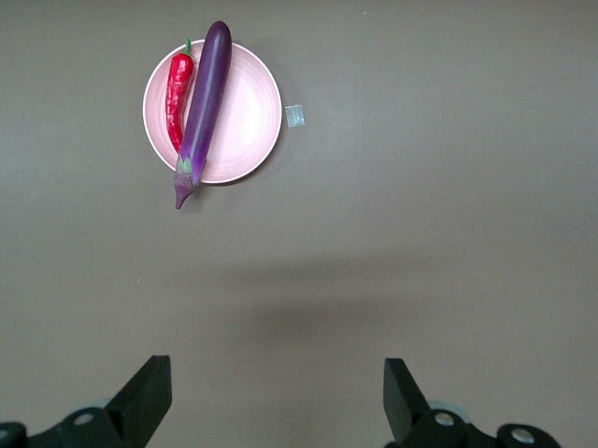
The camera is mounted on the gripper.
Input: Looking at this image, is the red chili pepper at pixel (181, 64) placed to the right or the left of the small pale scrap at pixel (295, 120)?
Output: Left.
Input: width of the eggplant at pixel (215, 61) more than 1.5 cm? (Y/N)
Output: Y.
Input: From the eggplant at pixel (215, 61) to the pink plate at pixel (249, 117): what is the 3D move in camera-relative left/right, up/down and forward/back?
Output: Right: 3.8 cm; down: 5.7 cm; forward: 5.3 cm.
